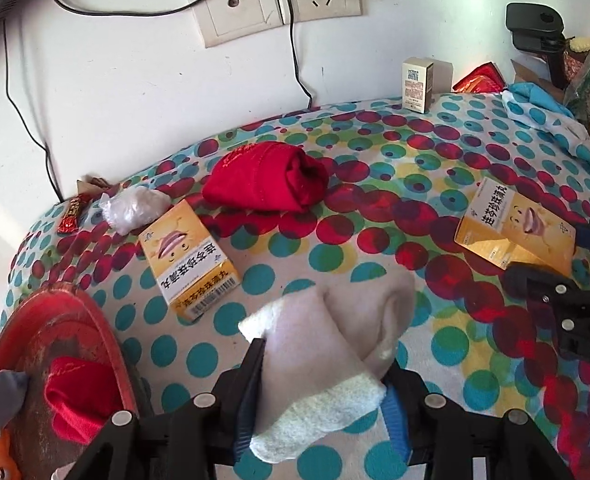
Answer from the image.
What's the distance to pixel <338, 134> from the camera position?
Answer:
About 0.29 meters from the camera.
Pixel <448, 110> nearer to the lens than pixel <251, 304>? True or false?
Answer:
false
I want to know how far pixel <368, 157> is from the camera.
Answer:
I'd estimate 0.25 meters.
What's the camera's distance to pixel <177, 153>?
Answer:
About 0.33 meters from the camera.
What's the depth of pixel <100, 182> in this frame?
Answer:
It's roughly 0.34 meters from the lens.
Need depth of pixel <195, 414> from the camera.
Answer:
The depth is 0.07 meters.
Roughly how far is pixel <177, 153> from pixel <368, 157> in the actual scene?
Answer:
Close to 0.23 meters.
